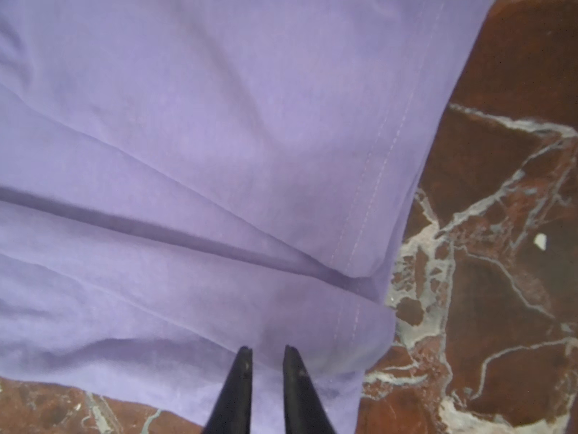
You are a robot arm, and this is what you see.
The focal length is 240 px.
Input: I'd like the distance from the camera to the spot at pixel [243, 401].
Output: 66 mm
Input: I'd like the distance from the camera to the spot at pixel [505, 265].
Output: 126 mm
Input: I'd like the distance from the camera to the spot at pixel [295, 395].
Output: 69 mm
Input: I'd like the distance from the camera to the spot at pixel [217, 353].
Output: 111 mm
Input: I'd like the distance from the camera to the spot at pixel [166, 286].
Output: 104 mm
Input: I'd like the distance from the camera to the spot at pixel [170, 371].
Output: 108 mm
